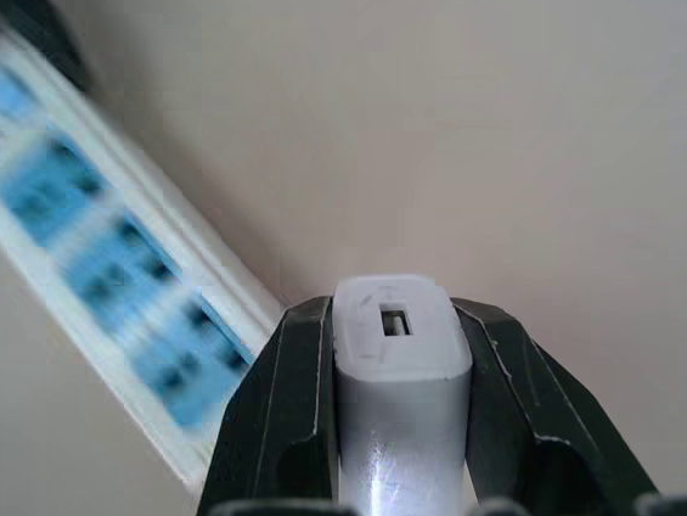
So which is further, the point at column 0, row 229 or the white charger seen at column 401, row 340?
Between the white charger seen at column 401, row 340 and the point at column 0, row 229, the one that lies farther from the camera is the point at column 0, row 229.

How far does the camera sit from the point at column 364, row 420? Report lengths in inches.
From the viewpoint of this photo, the point at column 364, row 420 is 3.0 inches away.

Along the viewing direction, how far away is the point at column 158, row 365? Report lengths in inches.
Relative to the camera, the point at column 158, row 365 sits at a depth of 6.7 inches.

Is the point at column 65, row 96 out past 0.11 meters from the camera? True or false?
true

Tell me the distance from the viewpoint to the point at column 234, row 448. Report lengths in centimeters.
The z-distance from the camera to the point at column 234, row 448 is 6.0 centimeters.

